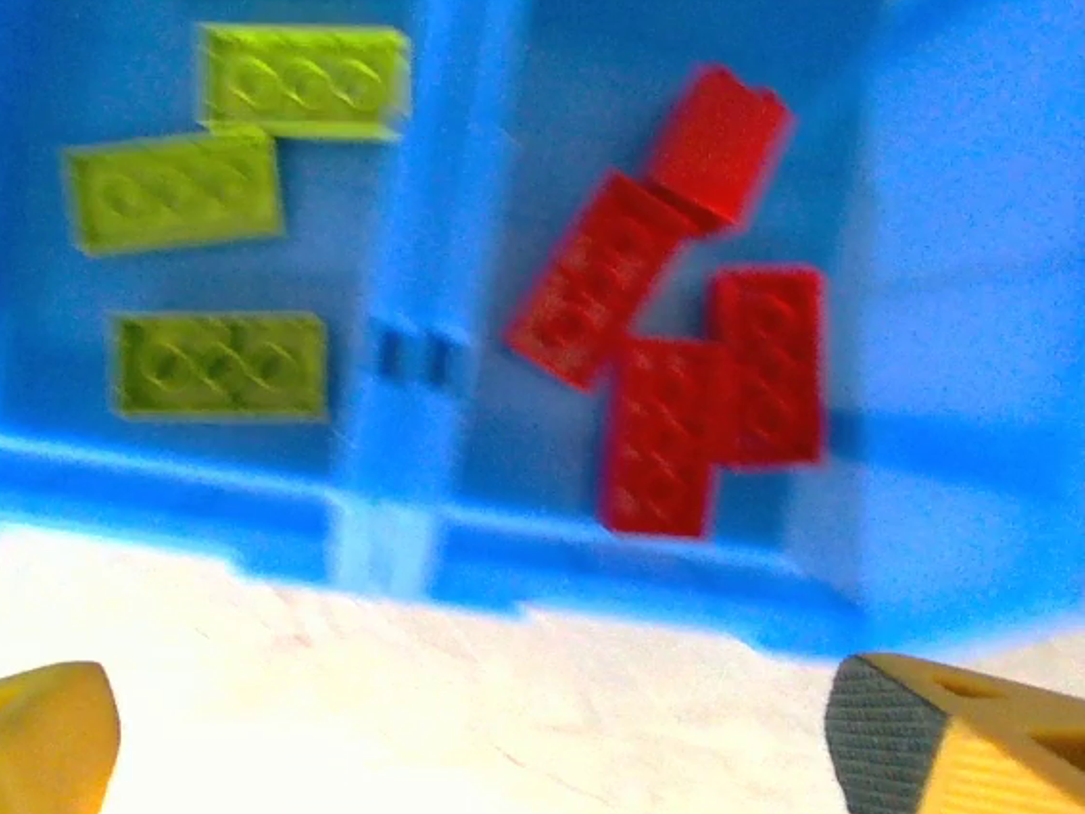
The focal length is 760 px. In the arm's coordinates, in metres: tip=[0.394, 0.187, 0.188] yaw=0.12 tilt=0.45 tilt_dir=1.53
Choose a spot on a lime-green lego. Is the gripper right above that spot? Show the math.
Lime-green lego: pixel (187, 365)
Going straight down, the gripper lands at: (444, 563)
Error right in the image ≈ -0.077 m
Error up in the image ≈ 0.051 m
Image right, in the arm's axes = (cos(yaw), sin(yaw)) = (cos(0.12), sin(0.12)) = (0.993, 0.120)
Image up, in the arm's axes = (-sin(yaw), cos(yaw)) = (-0.120, 0.993)
Move = error right · image right + error up · image up = -0.077 · (0.993, 0.120) + 0.051 · (-0.120, 0.993) = (-0.083, 0.041) m
Goal = tip + move = (0.394, 0.187) + (-0.083, 0.041) = (0.311, 0.228) m
Length of the move = √((-0.083)² + 0.041²) = 0.093 m
Lined up (within 0.02 m)? 0.093 ≥ 0.02, so no
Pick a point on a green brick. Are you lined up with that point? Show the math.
Green brick: pixel (298, 81)
Going straight down, the gripper lands at: (444, 563)
Error right in the image ≈ -0.042 m
Error up in the image ≈ 0.142 m
Image right, in the arm's axes = (cos(yaw), sin(yaw)) = (cos(0.12), sin(0.12)) = (0.993, 0.120)
Image up, in the arm's axes = (-sin(yaw), cos(yaw)) = (-0.120, 0.993)
Move = error right · image right + error up · image up = -0.042 · (0.993, 0.120) + 0.142 · (-0.120, 0.993) = (-0.059, 0.136) m
Goal = tip + move = (0.394, 0.187) + (-0.059, 0.136) = (0.335, 0.323) m
Length of the move = √((-0.059)² + 0.136²) = 0.148 m
Lined up (within 0.02 m)? 0.148 ≥ 0.02, so no
